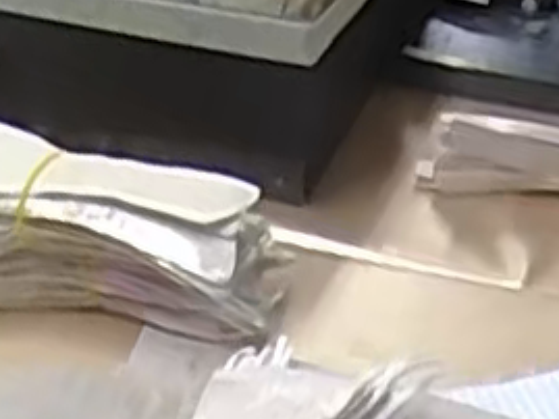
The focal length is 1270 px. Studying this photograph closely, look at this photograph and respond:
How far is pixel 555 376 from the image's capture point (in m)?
0.595

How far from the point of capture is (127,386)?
23.23 inches

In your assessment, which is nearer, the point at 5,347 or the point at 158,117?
the point at 5,347

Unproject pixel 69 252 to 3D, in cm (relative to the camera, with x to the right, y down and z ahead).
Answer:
(-10.1, 2.1, 61.0)

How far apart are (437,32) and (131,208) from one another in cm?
32.6

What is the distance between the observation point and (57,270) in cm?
62.1

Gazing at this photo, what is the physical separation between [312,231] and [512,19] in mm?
259

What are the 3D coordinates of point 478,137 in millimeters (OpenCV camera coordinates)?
(111, -40, 723)

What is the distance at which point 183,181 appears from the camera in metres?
0.606

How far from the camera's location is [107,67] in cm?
72.2

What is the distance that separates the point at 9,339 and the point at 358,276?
186 millimetres

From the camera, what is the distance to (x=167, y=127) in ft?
2.375

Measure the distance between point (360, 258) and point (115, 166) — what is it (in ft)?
0.500

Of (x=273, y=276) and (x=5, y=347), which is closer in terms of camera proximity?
(x=5, y=347)

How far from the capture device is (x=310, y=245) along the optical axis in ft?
2.310

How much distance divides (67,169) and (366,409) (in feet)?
0.612

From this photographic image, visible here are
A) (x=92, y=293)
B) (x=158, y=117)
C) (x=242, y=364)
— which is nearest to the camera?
(x=242, y=364)

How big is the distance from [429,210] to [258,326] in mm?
154

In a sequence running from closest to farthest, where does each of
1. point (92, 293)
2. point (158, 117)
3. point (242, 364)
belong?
1. point (242, 364)
2. point (92, 293)
3. point (158, 117)

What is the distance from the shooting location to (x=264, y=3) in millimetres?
732

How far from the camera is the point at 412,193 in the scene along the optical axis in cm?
74.2

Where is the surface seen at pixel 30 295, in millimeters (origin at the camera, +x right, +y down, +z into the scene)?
(-124, 43, 629)
